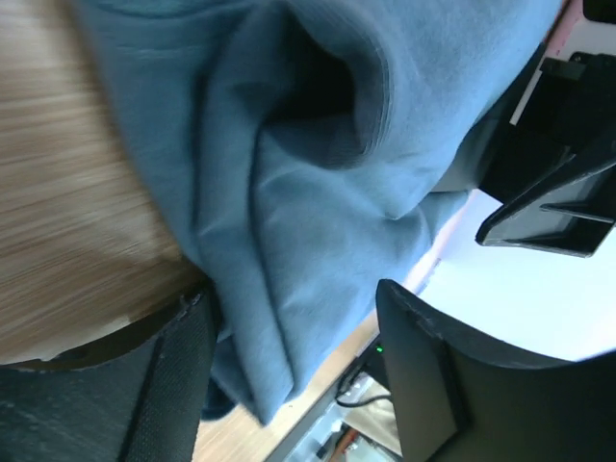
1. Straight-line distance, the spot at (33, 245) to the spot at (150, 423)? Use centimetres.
About 4.4 centimetres.
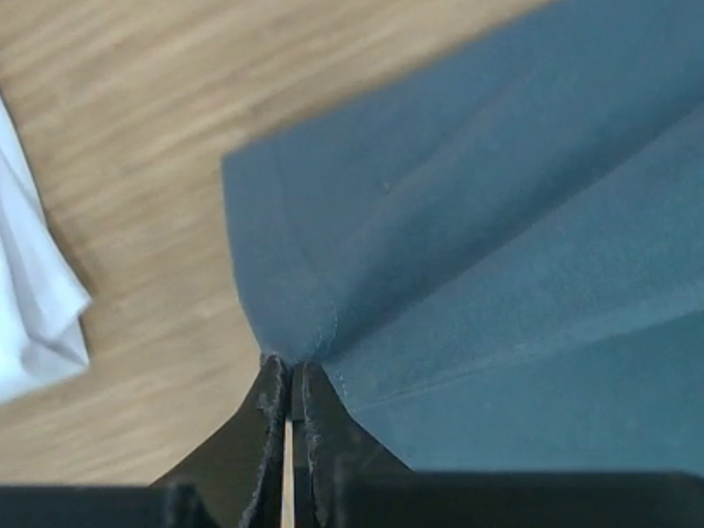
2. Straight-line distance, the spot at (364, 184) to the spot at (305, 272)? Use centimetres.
About 4.3 centimetres.
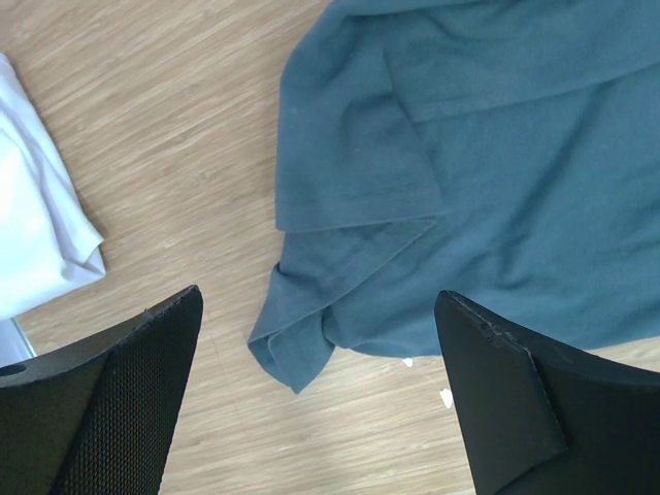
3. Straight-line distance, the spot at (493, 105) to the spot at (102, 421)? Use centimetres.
About 27.1 centimetres.
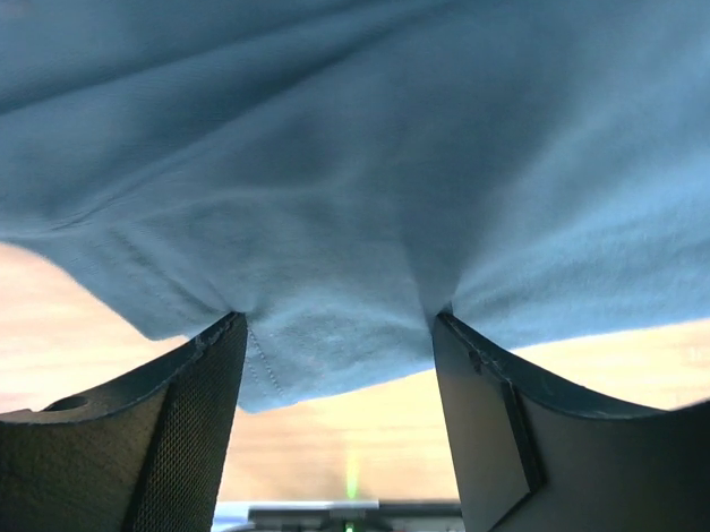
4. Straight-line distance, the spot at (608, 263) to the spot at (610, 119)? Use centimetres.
About 5.0 centimetres.
